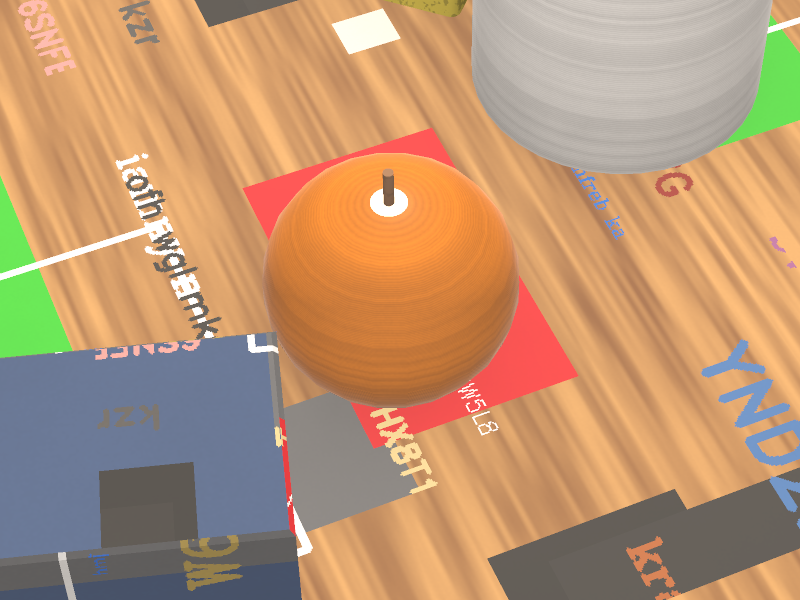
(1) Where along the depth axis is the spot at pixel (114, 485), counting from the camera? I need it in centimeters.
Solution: The depth is 32.0 cm.
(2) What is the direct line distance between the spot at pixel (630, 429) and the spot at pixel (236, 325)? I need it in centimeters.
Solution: Straight line: 10.2 cm.
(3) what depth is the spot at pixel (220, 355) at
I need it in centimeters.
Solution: 33.4 cm.
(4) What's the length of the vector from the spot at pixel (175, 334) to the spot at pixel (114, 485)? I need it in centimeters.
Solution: I get 23.3 cm.
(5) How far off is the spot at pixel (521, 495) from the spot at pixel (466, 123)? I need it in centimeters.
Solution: Estimated: 12.1 cm.
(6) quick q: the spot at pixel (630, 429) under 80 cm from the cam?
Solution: Yep
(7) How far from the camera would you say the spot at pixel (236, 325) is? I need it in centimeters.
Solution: Approximately 55.4 cm.
